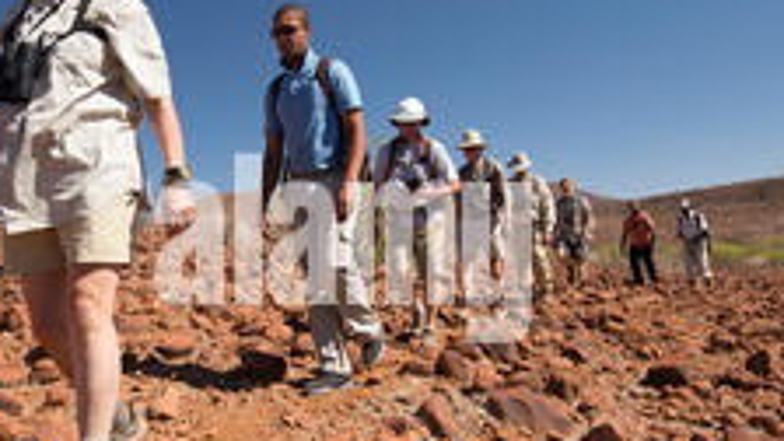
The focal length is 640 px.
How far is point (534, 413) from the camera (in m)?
2.788
